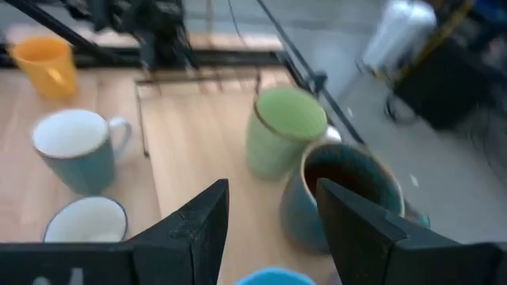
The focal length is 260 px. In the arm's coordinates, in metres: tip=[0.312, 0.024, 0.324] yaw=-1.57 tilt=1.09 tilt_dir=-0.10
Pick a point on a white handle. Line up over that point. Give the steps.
White handle: pixel (119, 122)
Going straight down, the gripper lands: below the picture
Offset right in the picture ≈ -0.184 m
Offset up in the picture ≈ 0.241 m
Picture right, in the arm's axes = (cos(yaw), sin(yaw)) = (cos(-1.57), sin(-1.57)) = (0.001, -1.000)
Picture up, in the arm's axes = (-sin(yaw), cos(yaw)) = (1.000, 0.001)
Move = offset right × picture right + offset up × picture up = -0.184 × (0.001, -1.000) + 0.241 × (1.000, 0.001) = (0.241, 0.184) m
Goal = tip + move = (0.312, 0.024) + (0.241, 0.184) = (0.553, 0.208) m
Distance to move = √(0.241² + 0.184²) = 0.303 m
Lined up to begin with (within 0.02 m)? 0.303 ≥ 0.02, so no
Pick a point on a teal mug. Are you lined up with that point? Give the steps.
Teal mug: pixel (71, 134)
Going straight down, the gripper lands: below the picture
Offset right in the picture ≈ -0.228 m
Offset up in the picture ≈ 0.189 m
Picture right, in the arm's axes = (cos(yaw), sin(yaw)) = (cos(-1.57), sin(-1.57)) = (0.001, -1.000)
Picture up, in the arm's axes = (-sin(yaw), cos(yaw)) = (1.000, 0.001)
Move = offset right × picture right + offset up × picture up = -0.228 × (0.001, -1.000) + 0.189 × (1.000, 0.001) = (0.189, 0.228) m
Goal = tip + move = (0.312, 0.024) + (0.189, 0.228) = (0.501, 0.252) m
Distance to move = √(0.189² + 0.228²) = 0.296 m
Lined up (within 0.02 m)? 0.296 ≥ 0.02, so no
